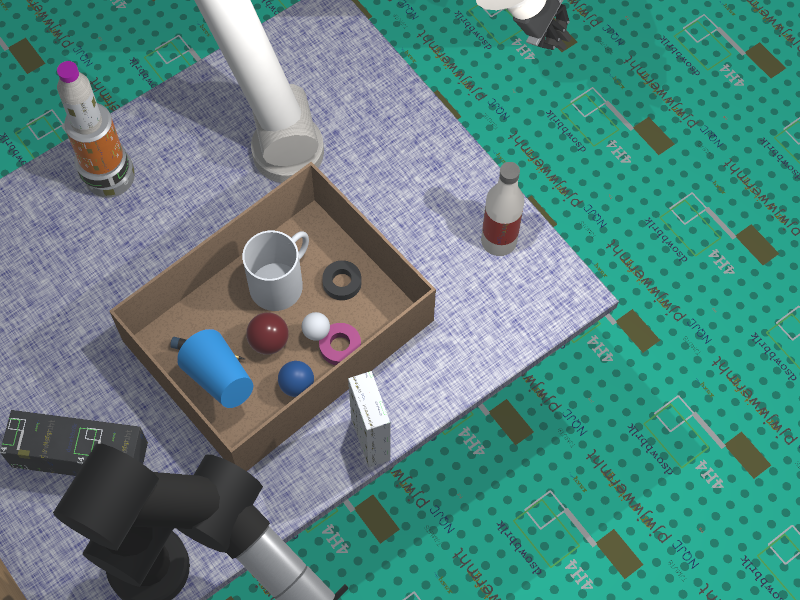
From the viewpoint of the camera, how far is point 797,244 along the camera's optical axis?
123.01 inches

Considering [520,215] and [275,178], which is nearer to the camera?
[520,215]

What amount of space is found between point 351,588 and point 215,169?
93.0 cm

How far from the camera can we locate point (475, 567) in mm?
2817

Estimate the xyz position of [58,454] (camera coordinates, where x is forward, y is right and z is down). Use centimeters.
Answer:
(208.3, -50.8, 23.0)

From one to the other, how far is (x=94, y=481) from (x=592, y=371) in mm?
1515

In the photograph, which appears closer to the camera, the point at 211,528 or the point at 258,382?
the point at 211,528

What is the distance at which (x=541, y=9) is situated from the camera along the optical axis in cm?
215.6

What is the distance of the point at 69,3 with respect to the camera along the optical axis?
338.4 cm

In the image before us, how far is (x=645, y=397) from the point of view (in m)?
2.97

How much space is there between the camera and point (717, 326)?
3.04 meters

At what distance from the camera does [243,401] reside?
2.14 metres

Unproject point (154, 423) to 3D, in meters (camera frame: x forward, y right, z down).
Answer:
(2.183, -0.383, 0.193)

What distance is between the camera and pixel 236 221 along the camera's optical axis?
7.223 feet

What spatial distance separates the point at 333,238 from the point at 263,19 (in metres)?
1.22

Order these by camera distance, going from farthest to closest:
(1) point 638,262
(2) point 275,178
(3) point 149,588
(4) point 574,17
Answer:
(4) point 574,17 > (1) point 638,262 > (2) point 275,178 > (3) point 149,588

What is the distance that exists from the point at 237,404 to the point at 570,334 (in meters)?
0.55

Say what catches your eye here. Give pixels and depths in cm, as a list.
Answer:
- ball (295, 378): 215.4 cm
